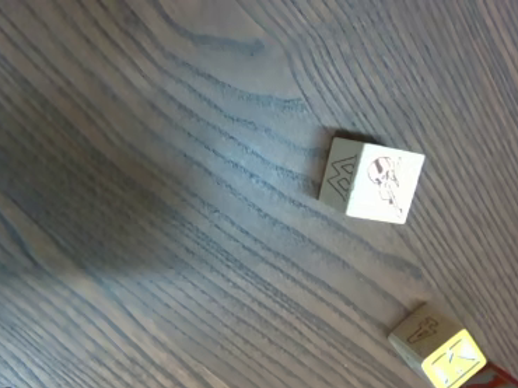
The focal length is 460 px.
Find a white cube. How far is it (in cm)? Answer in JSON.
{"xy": [370, 179], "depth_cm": 18.7}
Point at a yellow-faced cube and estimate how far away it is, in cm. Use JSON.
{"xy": [433, 342], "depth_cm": 22.8}
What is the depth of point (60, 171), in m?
0.19
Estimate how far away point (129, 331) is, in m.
0.22
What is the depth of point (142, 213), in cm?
20.0
